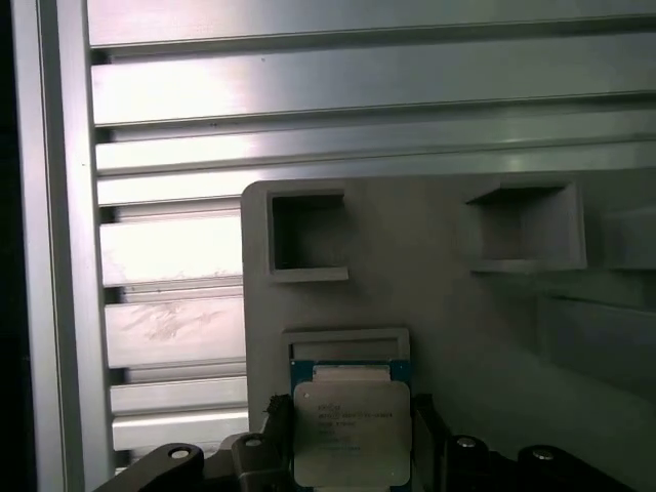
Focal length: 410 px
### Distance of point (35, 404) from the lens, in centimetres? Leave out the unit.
19.4

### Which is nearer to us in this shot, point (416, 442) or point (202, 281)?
point (416, 442)

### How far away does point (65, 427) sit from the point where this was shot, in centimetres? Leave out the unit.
19.5

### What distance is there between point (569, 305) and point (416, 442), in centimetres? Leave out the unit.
9.2

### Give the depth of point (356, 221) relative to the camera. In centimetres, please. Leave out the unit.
19.5

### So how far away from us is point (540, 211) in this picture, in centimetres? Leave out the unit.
17.8

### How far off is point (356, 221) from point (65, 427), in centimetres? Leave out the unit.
17.3

